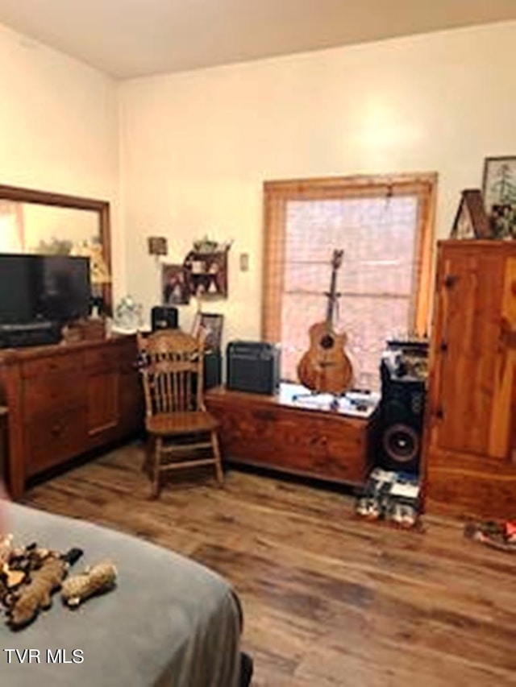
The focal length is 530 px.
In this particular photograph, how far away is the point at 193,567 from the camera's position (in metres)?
1.38

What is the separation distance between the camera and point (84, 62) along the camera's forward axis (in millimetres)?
3672

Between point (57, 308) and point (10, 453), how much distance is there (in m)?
1.02

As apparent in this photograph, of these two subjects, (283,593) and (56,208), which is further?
(56,208)

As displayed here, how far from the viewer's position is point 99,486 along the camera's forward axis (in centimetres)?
324

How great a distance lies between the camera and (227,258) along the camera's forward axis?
3877mm

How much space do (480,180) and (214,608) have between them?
9.22 feet

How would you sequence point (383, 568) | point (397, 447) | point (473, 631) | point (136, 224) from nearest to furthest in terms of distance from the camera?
point (473, 631) → point (383, 568) → point (397, 447) → point (136, 224)

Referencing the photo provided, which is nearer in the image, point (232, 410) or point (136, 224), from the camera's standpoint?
point (232, 410)

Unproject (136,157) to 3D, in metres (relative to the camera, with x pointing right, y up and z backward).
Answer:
(-0.93, 1.42, -4.08)

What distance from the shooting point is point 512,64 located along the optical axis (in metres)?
2.99

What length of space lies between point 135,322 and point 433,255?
86.6 inches

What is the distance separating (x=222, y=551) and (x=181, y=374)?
4.21ft

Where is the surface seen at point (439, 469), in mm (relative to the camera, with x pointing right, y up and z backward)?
(973, -678, -2863)

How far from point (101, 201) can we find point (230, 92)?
123 cm

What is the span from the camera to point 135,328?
3977 mm

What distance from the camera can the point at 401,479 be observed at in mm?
3135

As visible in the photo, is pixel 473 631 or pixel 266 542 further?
pixel 266 542

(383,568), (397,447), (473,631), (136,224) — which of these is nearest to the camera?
(473,631)

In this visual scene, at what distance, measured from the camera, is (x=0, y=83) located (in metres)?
3.16

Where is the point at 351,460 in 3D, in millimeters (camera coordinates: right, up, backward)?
(543, -682, -3119)

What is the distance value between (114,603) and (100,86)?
3.72 meters

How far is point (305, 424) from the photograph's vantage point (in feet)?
10.5
